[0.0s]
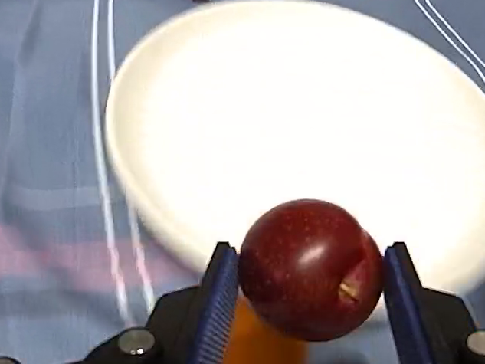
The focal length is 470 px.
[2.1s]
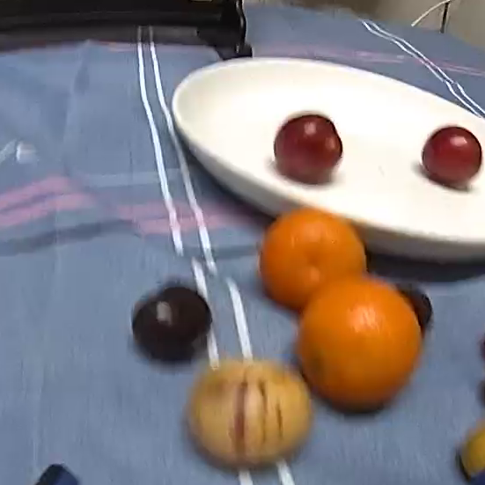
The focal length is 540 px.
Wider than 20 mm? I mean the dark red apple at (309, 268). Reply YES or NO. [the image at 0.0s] YES
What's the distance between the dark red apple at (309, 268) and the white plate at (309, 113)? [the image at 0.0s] about 207 mm
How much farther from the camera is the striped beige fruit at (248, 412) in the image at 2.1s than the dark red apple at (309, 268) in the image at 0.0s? 45 mm
